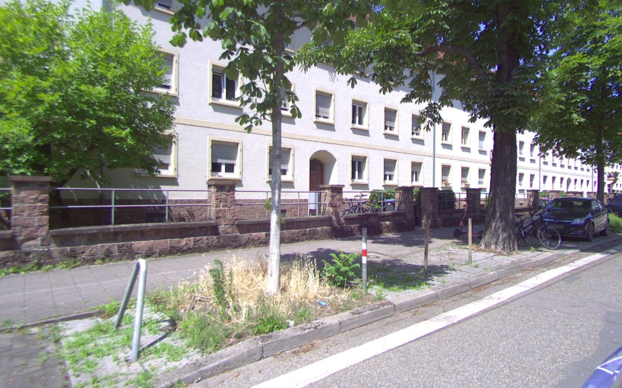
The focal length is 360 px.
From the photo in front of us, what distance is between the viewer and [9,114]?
283 inches

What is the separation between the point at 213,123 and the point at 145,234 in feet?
26.4

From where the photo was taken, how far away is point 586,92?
1484cm

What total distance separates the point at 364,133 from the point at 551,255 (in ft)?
43.3

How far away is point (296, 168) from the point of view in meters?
17.3

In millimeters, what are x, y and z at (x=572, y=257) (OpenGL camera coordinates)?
(6131, -1445, -8255)

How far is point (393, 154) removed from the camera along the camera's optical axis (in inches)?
858

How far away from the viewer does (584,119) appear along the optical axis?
51.0 feet

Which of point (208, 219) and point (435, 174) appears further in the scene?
point (435, 174)

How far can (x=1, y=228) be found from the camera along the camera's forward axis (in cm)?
641

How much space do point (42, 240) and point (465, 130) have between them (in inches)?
1094

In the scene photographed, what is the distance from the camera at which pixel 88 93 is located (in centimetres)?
824

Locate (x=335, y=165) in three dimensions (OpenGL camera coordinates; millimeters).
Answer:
(1299, 1442, -18973)

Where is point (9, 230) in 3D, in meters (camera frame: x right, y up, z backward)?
(-5.08, -0.60, -6.18)

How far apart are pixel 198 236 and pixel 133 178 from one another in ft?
20.5

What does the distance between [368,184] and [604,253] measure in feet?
40.9

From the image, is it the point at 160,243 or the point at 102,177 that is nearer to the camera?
the point at 160,243

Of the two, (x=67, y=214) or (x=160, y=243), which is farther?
(x=67, y=214)

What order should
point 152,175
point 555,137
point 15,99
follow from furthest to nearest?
1. point 555,137
2. point 152,175
3. point 15,99

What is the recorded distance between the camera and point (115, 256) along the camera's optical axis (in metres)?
7.13

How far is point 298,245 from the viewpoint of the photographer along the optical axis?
9.22 metres

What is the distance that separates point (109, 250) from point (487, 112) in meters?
8.65

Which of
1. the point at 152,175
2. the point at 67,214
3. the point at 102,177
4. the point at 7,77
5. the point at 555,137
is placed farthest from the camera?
the point at 555,137
